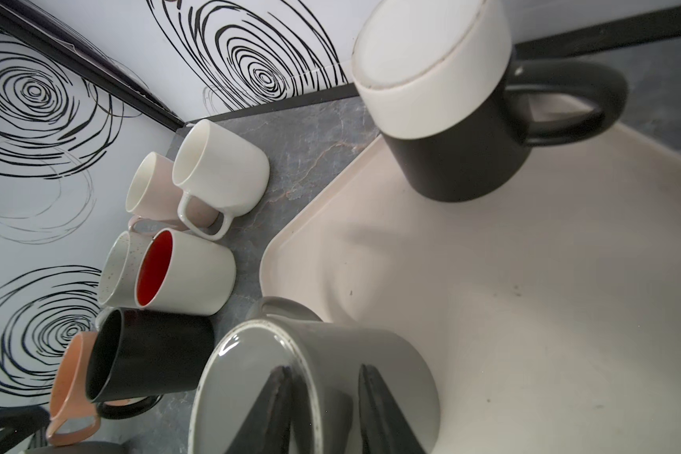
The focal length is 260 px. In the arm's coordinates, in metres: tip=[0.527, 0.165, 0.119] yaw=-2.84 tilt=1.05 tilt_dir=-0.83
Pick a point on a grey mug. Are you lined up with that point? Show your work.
Grey mug: at (324, 386)
Spot straight below the gripper: (321, 378)
Offset right in the picture ~ 0.004 m
Offset up in the picture ~ -0.002 m
Picture right, in the arm's axes = (cos(yaw), sin(yaw)) = (cos(-2.84), sin(-2.84)) = (-0.955, -0.297)
Picture up, in the arm's axes = (-sin(yaw), cos(yaw)) = (0.297, -0.955)
Move = offset right * picture right + offset up * picture up = 0.004 * (-0.955, -0.297) + (-0.002) * (0.297, -0.955) = (-0.004, 0.001) m
Target = tip + move = (0.527, 0.165) + (-0.004, 0.001) = (0.523, 0.166) m
Distance to move = sqrt((-0.004)**2 + 0.001**2) = 0.004 m
Lined up (within 0.02 m)? 0.004 < 0.02, so yes
